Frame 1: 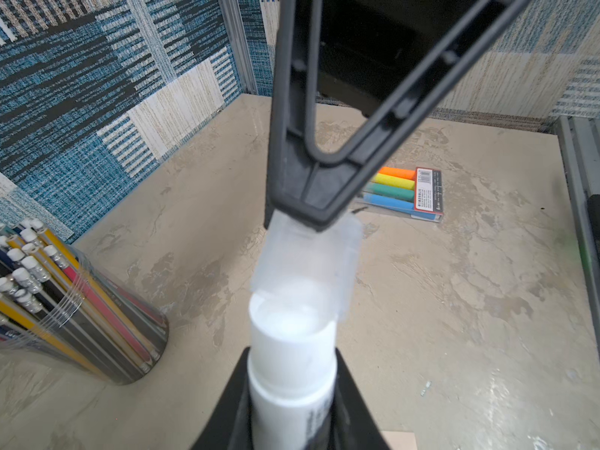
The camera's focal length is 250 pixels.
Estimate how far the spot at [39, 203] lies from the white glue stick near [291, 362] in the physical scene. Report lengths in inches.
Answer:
21.9 in
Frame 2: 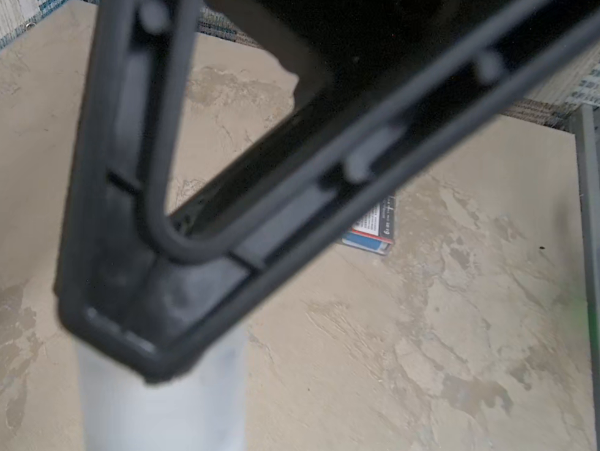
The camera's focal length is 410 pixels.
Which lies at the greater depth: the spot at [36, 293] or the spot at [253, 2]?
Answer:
the spot at [36, 293]
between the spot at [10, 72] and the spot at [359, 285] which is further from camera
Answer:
the spot at [10, 72]
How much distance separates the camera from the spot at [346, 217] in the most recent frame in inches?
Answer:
2.0 in
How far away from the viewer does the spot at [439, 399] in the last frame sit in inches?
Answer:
13.6 in
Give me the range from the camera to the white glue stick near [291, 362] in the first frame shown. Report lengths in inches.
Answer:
2.3 in
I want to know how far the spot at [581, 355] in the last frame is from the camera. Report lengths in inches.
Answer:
15.8 in
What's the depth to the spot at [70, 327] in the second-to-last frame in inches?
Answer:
8.1 in
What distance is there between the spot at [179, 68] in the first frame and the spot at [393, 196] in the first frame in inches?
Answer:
21.1 in
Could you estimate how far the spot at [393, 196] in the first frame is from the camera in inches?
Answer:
15.6 in
